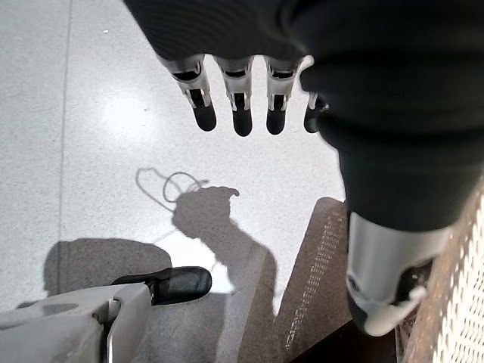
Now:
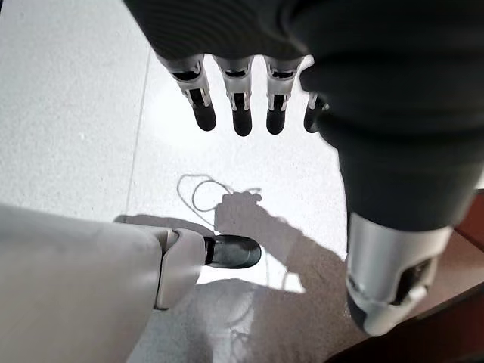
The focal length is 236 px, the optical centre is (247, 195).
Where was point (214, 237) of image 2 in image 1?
[160, 273]
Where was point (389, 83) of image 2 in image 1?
on the gripper
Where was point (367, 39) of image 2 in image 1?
on the gripper
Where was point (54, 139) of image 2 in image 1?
out of view
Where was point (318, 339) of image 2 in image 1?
[274, 350]
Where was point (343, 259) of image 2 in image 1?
[290, 270]
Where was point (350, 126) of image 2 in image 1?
on the gripper
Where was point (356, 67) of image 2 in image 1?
on the gripper
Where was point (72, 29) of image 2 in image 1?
out of view
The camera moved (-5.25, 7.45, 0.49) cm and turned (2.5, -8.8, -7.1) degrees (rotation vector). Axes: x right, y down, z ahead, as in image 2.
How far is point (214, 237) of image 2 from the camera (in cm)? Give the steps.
Same point in image 1: (160, 273)
Lens distortion: small
Corrected for the turn = (160, 273) rotated by (-2.5, 8.8, 7.1) degrees = (189, 272)
Shift in y = 272 - 237 = 35 px
Pixels from centre = 272 - 195 = 77 px
Depth = (focal length * move down - pixels from centre * move ahead) / shift = (236 * 7.45 - 77 * 0.49) / 35 = (1758.2 - 37.73) / 35 = 1720.47 / 35 = 49.2 cm
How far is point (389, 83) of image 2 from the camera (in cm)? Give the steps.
Same point in image 1: it moves with the camera, so can't triangulate
Depth by eye ≈ 4.8 cm
